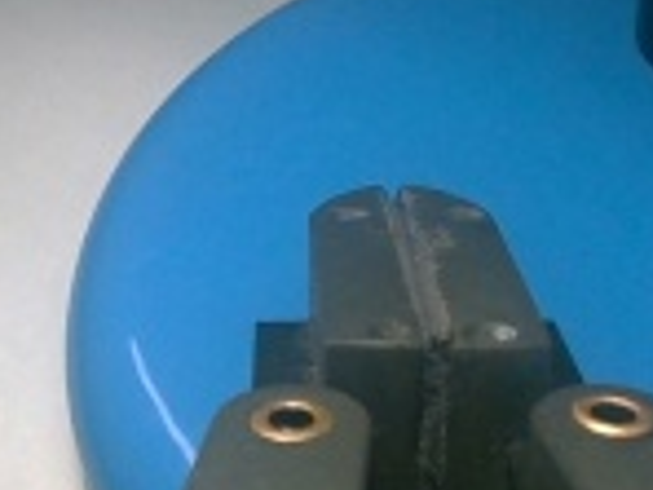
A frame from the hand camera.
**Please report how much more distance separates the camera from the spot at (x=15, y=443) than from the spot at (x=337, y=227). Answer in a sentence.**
Subtracting the depth of the spot at (x=337, y=227) from that of the spot at (x=15, y=443) gives 4.4 centimetres.

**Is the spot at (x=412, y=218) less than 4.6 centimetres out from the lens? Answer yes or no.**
no

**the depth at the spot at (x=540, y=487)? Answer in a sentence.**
The z-distance from the camera to the spot at (x=540, y=487) is 6.9 centimetres.

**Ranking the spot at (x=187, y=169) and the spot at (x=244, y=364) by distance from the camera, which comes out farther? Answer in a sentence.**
In this photo, of the spot at (x=187, y=169) and the spot at (x=244, y=364), the more distant one is the spot at (x=187, y=169).

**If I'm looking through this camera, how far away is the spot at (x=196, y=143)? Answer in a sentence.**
The camera's distance to the spot at (x=196, y=143) comes out to 14.1 centimetres.

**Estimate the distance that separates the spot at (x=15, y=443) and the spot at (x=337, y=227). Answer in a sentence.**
The segment joining the spot at (x=15, y=443) and the spot at (x=337, y=227) has a length of 7.2 centimetres.

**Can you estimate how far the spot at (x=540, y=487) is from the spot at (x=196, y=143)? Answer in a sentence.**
The distance of the spot at (x=196, y=143) from the spot at (x=540, y=487) is about 8.7 centimetres.

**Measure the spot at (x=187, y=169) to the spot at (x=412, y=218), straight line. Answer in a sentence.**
The Euclidean distance from the spot at (x=187, y=169) to the spot at (x=412, y=218) measures 4.8 centimetres.

